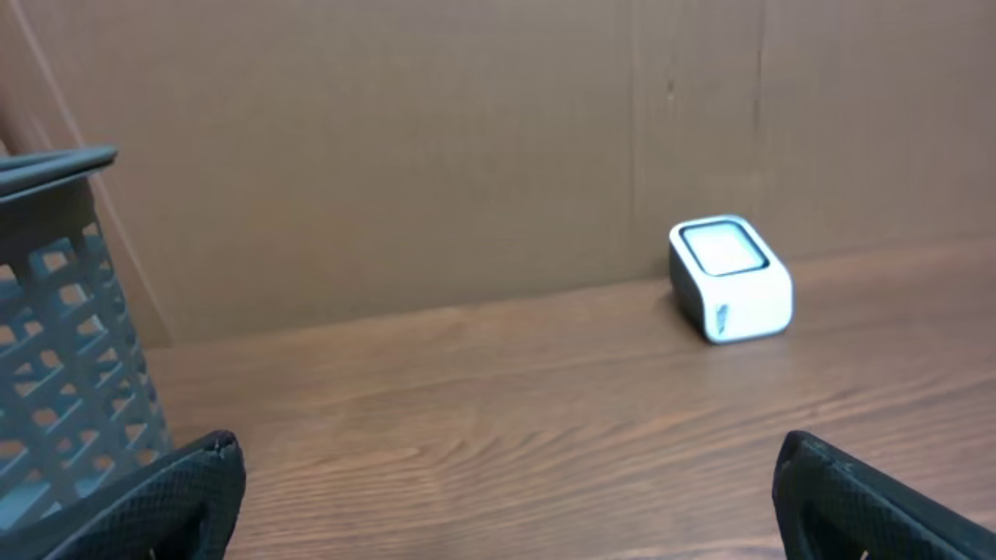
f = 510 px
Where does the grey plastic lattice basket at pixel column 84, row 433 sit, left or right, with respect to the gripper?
Left.
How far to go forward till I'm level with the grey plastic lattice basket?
~6 in.
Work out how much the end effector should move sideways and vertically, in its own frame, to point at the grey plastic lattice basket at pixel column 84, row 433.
9 in left / 5 in down.
